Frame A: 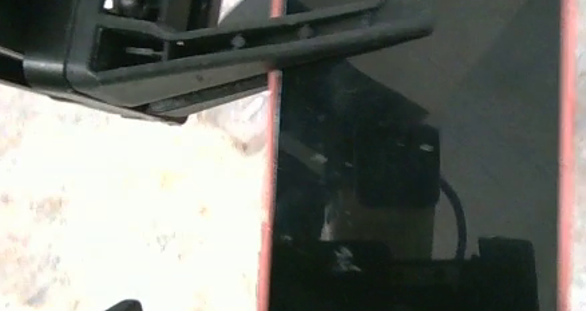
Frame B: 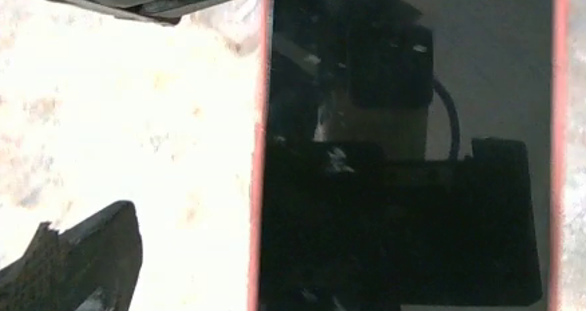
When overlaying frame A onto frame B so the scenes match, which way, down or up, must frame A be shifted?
up
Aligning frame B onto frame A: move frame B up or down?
down
